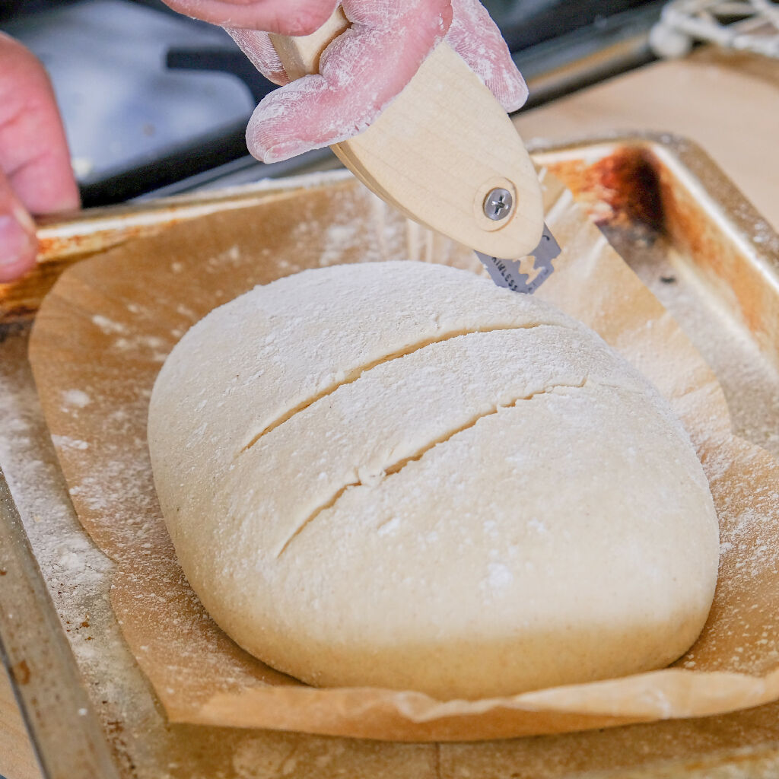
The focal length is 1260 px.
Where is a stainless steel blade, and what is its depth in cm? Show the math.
Location: (516, 271)
Endpoints: (492, 279), (561, 250)
Apparent span = sqrt((561 - 492)^2 + (279 - 250)^2) = 75 px
Physical span ≈ 2.4 cm
Distance = focal length * physical span / apparent span = 1260 * 2.4 / 75 = 40.3 cm
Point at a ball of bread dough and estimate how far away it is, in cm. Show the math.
Location: (429, 488)
Endpoints: (153, 406), (713, 573)
Apparent span = sqrt((713 - 153)^2 + (573 - 406)^2) = 584 px
Physical span ≈ 15.2 cm
Distance = focal length * physical span / apparent span = 1260 * 15.2 / 584 = 32.8 cm
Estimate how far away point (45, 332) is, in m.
0.422
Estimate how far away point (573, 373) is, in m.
0.350
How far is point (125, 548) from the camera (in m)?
0.363
